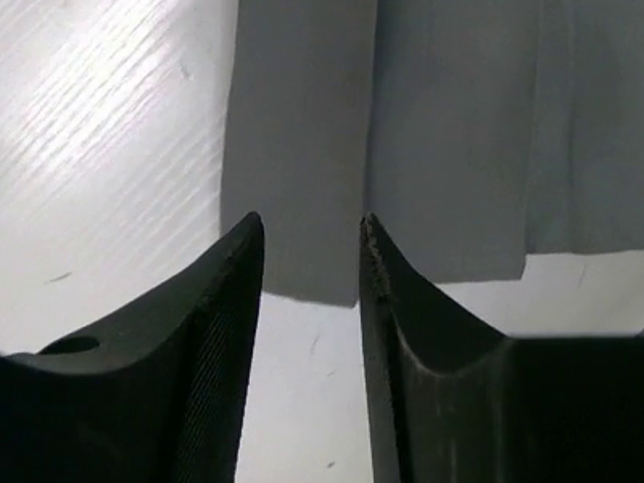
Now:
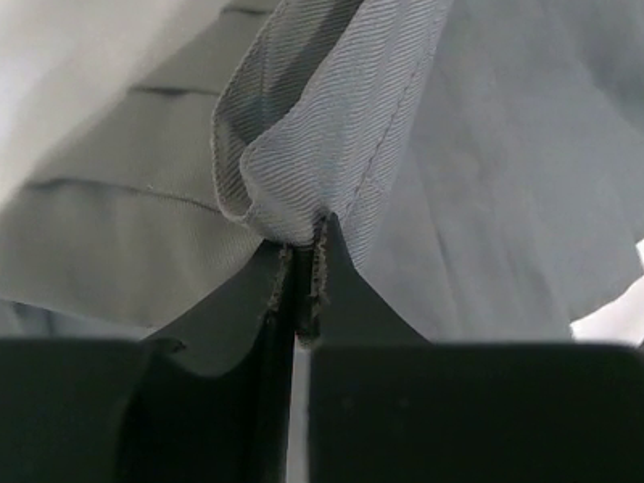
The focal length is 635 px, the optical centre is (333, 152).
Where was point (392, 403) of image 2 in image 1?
on the gripper
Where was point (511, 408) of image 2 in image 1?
on the gripper
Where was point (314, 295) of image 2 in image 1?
on the gripper
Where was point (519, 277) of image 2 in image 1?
out of view
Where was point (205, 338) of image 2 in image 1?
on the gripper
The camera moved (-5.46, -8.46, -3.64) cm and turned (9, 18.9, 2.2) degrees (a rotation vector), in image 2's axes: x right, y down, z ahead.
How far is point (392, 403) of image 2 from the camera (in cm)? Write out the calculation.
Match in image 1: it moves with the camera, so can't triangulate
Depth ≈ 3.2 cm
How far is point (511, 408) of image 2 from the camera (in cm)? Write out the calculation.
Match in image 1: it moves with the camera, so can't triangulate
Depth ≈ 3.1 cm
